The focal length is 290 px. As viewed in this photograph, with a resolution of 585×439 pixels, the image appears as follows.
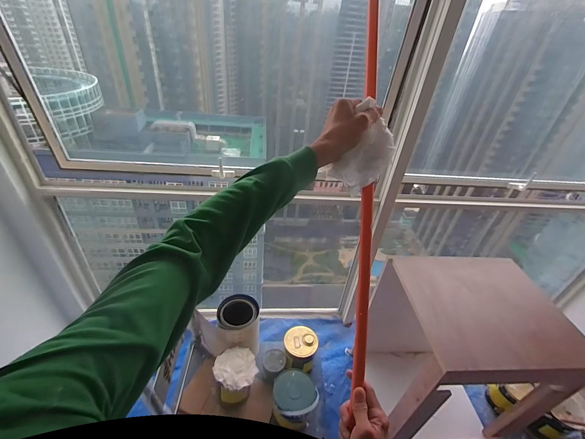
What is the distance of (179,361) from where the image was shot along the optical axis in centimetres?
145.1

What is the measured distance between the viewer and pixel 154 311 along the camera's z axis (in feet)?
0.887

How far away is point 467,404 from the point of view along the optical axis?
4.979ft

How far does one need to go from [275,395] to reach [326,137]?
3.780ft

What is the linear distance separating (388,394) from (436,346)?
103.3 cm

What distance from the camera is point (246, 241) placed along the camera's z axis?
0.411 metres

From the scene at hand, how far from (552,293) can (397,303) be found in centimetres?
137.0

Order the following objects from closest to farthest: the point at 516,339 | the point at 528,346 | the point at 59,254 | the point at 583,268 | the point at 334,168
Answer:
1. the point at 334,168
2. the point at 516,339
3. the point at 528,346
4. the point at 59,254
5. the point at 583,268

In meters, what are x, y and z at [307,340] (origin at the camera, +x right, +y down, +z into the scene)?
(0.075, 0.587, 1.398)

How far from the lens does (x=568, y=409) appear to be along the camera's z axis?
1519 mm

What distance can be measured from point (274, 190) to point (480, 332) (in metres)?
1.012

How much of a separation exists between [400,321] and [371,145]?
1.512 metres

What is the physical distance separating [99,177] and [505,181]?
7.458 feet

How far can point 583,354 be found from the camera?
3.301 ft

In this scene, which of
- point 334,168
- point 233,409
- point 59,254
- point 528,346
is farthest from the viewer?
point 59,254

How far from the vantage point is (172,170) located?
6.141 ft

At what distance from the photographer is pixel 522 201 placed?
159.7 cm

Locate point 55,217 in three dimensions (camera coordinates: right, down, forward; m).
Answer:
(-1.092, -0.009, 1.335)

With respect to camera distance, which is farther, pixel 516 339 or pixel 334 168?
pixel 516 339

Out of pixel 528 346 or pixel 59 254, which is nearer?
pixel 528 346

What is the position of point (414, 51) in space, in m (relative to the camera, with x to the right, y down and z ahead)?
(0.462, -0.639, 1.097)

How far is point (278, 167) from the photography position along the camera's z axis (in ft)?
1.352

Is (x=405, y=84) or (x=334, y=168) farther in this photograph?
(x=405, y=84)
